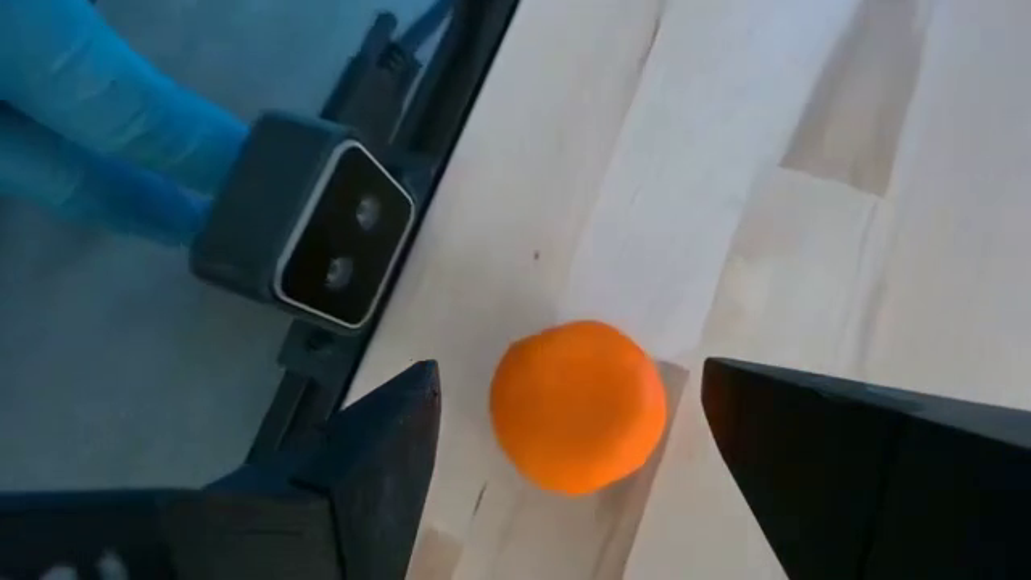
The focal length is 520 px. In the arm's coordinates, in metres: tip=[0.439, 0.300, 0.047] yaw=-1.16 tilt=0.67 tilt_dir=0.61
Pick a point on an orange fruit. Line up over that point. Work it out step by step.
Orange fruit: at (577, 393)
Where the gripper would land: (580, 388)
Gap right in the picture: about 0.000 m
Gap up in the picture: about -0.001 m
Picture right, in the arm's axes = (cos(yaw), sin(yaw)) = (cos(-1.16), sin(-1.16)) = (0.399, -0.917)
Picture up, in the arm's axes = (-sin(yaw), cos(yaw)) = (0.917, 0.399)
Move = gap right * picture right + gap up * picture up = 0.000 * (0.399, -0.917) + (-0.001) * (0.917, 0.399) = (-0.001, 0.000) m
Target = tip + move = (0.439, 0.300) + (-0.001, 0.000) = (0.438, 0.300) m
Distance to move = sqrt((-0.001)^2 + 0.000^2) = 0.001 m
Lined up to begin with (within 0.02 m)? 0.001 < 0.02, so yes
